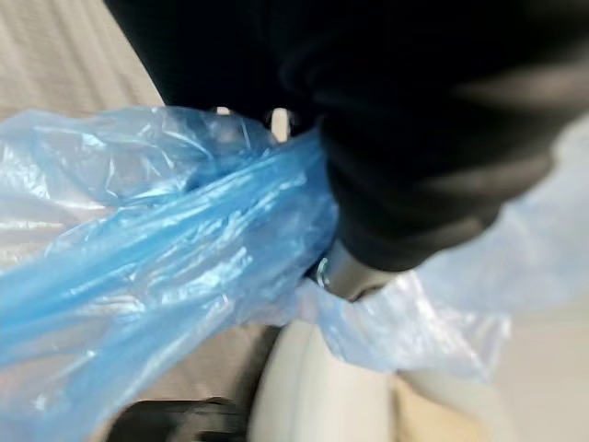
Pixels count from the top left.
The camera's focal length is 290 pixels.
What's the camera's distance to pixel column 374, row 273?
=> Approx. 9.0 cm
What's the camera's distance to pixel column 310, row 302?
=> Approx. 12.0 cm
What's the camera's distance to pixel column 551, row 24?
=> Approx. 3.0 cm
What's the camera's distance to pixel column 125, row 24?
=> Approx. 7.1 cm
